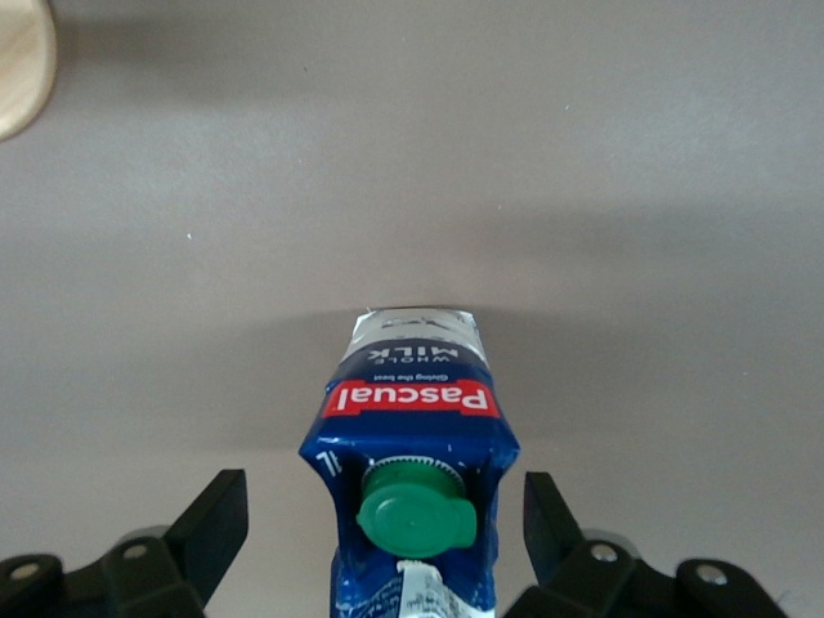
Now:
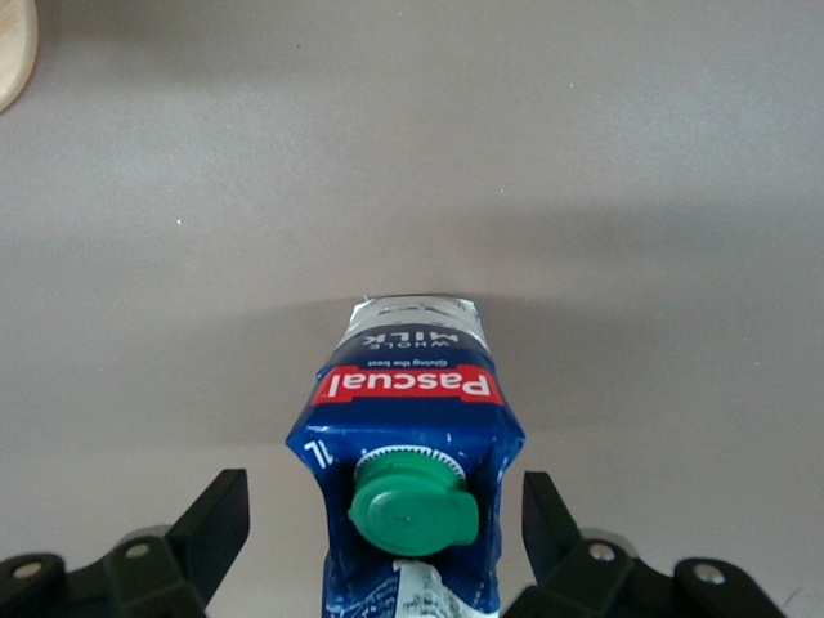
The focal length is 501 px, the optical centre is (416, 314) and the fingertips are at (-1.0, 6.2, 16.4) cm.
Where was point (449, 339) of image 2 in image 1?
[450, 354]
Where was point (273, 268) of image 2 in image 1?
[279, 280]
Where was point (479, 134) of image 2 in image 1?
[479, 153]
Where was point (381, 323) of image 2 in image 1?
[385, 337]
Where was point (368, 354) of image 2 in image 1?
[374, 369]
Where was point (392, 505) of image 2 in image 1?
[397, 511]
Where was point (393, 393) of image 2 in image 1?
[397, 406]
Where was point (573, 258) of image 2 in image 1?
[569, 271]
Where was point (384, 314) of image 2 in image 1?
[387, 328]
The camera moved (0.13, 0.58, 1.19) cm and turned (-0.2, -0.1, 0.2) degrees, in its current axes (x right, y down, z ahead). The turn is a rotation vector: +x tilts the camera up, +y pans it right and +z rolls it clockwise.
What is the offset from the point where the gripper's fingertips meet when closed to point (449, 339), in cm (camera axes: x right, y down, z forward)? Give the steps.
Same point in image 1: (450, 354)
Lens distortion: small
Corrected for the turn = (450, 354) rotated by (0.2, 0.1, -0.2) degrees = (451, 352)
Parallax in y = 352 - 339 = 13 px
Pixels from centre = 352 - 314 = 38 px
Depth = (focal length · move down - pixels from centre · move ahead) / parallax = (501 · 0.58 - 38 · 1.19) / 13 = (290.58 - 45.22) / 13 = 245.36 / 13 = 18.9 cm
Right of the camera = (x - centre x) · depth / focal length = (449 - 416) · 18.9 / 501 = 1.2 cm
Down from the camera = (y - centre y) · depth / focal length = (339 - 314) · 18.9 / 501 = 0.9 cm
Offset = (right, down, depth) - fingertips = (1.2, 0.9, 18.9) - (-1.0, 6.2, 16.4) = (2.2, -5.3, 2.5) cm
If I closed now, would that point be between the fingertips? no
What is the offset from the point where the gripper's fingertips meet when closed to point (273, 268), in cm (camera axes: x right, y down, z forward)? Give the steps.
Same point in image 1: (279, 280)
Lens distortion: small
Corrected for the turn = (279, 280) rotated by (0.2, 0.1, -0.2) degrees = (280, 279)
Parallax in y = 279 - 268 = 11 px
Pixels from centre = 279 - 314 = -35 px
Depth = (focal length · move down - pixels from centre · move ahead) / parallax = (501 · 0.58 - (-35) · 1.19) / 11 = (290.58 - (-41.65)) / 11 = 332.23 / 11 = 30.2 cm
Right of the camera = (x - centre x) · depth / focal length = (273 - 416) · 30.2 / 501 = -8.6 cm
Down from the camera = (y - centre y) · depth / focal length = (268 - 314) · 30.2 / 501 = -2.8 cm
Offset = (right, down, depth) - fingertips = (-8.6, -2.8, 30.2) - (-1.0, 6.2, 16.4) = (-7.6, -9.0, 13.8) cm
If I closed now, would that point be between the fingertips? no
